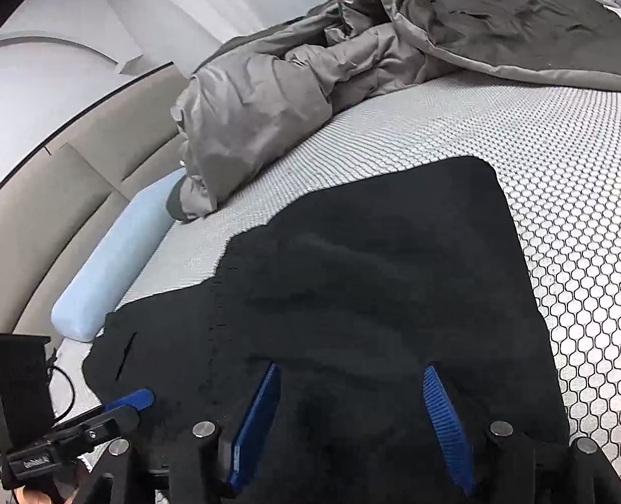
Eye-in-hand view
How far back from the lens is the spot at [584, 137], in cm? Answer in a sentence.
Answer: It's about 20 centimeters away.
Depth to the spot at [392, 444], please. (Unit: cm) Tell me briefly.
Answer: Somewhere near 12 centimeters.
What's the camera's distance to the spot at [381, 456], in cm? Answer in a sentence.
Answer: It's about 11 centimeters away.
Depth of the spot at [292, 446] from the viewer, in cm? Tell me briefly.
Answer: Close to 13 centimeters.
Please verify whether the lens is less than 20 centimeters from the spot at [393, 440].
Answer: yep
